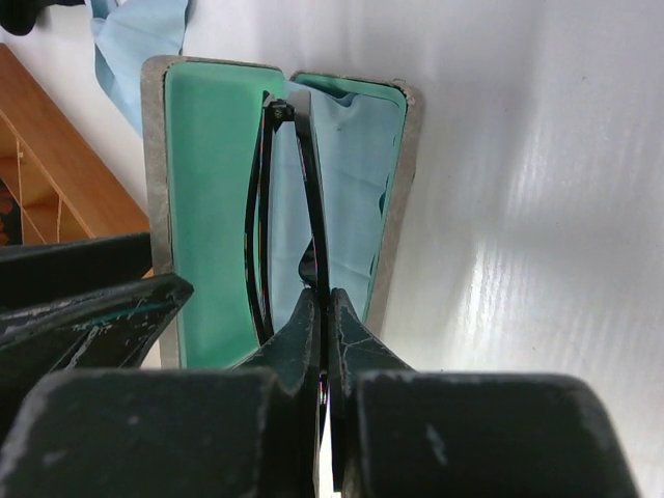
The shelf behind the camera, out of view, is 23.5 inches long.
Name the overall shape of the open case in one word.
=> Rectangular
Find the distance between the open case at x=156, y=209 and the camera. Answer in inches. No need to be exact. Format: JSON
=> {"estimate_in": 7}
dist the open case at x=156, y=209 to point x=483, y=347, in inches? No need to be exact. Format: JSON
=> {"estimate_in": 6}
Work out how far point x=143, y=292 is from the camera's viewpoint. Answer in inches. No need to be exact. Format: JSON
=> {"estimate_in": 6}
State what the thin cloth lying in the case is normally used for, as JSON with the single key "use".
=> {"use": "wiping lenses clean"}
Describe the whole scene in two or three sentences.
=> A dark gripper is positioned over an open case with a grey edge and green lining on a pale surface, with what looks like folded black-framed glasses between its fingers. A light blue cloth lies inside the case, and another piece of blue cloth is near the top left. Part of a brown box with compartments shows at the left edge.
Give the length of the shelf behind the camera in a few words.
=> 23.5 inches
